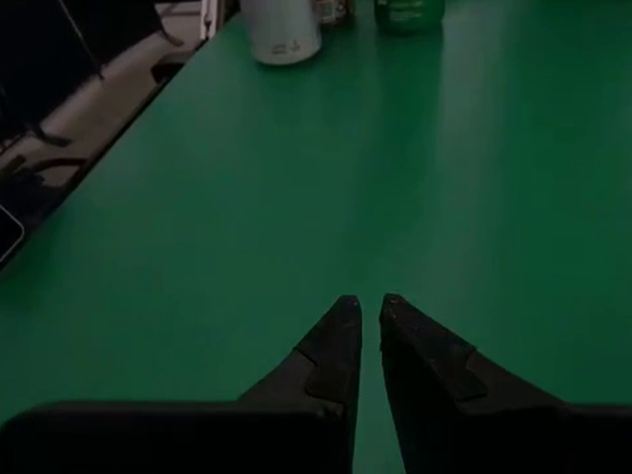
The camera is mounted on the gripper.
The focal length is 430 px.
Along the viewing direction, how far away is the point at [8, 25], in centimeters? Approximately 192.5 centimetres.
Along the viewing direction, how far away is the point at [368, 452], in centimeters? Approximately 17.1 centimetres.
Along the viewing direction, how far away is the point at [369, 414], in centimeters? Approximately 18.0 centimetres.
